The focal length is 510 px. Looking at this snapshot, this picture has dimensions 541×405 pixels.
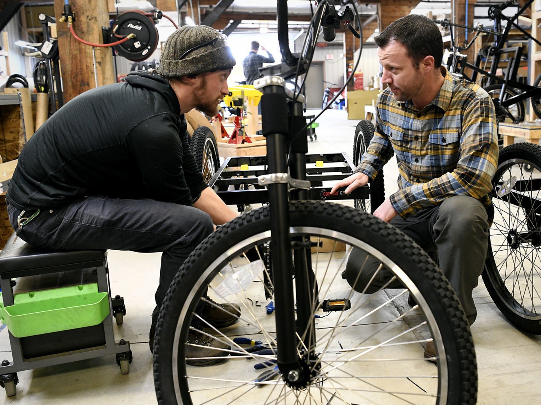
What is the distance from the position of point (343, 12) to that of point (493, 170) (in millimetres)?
719

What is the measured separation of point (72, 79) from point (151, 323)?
6.83ft

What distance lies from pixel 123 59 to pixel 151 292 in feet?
57.4

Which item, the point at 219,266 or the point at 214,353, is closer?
the point at 219,266

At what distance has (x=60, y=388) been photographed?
1.62 metres

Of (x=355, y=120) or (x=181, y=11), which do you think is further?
(x=355, y=120)

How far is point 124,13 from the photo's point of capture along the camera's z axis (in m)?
3.44

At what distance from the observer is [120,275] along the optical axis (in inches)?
104

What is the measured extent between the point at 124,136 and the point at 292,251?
738 mm

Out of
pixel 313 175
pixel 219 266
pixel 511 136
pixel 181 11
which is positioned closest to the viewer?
pixel 219 266

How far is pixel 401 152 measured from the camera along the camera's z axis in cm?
181

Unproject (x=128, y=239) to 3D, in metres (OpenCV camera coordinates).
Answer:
(-0.44, 0.12, 1.62)

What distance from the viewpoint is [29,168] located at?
1615 mm

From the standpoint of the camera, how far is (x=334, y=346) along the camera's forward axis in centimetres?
179

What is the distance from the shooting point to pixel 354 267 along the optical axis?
181 centimetres

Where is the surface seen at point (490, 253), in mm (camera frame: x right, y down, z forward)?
(883, 203, 2036)

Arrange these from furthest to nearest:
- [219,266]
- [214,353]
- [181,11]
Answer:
[181,11] → [214,353] → [219,266]

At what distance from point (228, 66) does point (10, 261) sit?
34.6 inches

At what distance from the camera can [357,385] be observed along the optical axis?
1.53 meters

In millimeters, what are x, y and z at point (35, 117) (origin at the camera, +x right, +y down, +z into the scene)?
(-1879, -682, 4170)

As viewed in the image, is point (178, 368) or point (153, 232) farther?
point (153, 232)

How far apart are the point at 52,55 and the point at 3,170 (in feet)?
4.97

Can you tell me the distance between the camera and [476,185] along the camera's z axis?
1.58 metres
